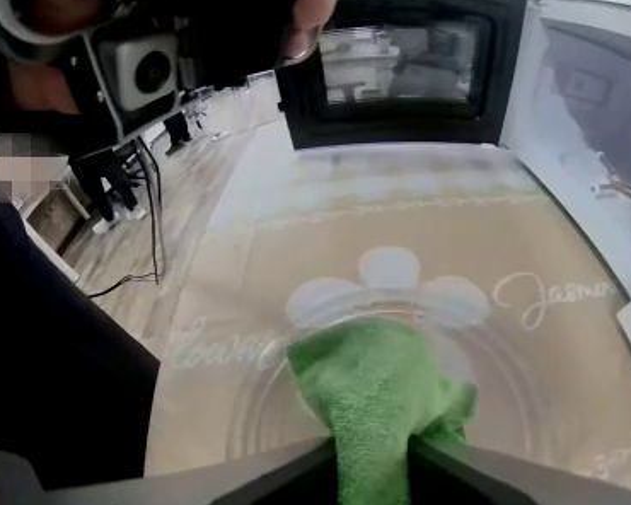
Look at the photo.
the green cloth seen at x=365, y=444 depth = 7.5 cm
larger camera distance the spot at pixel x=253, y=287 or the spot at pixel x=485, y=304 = the spot at pixel x=253, y=287
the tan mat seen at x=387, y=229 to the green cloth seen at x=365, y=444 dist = 23.3 cm
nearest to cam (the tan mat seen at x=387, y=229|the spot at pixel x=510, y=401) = the spot at pixel x=510, y=401
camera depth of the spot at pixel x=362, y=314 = 20.7 cm
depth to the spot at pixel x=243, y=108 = 409.6 cm
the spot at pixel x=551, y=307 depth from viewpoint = 16.4 cm
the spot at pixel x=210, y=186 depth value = 237.1 cm
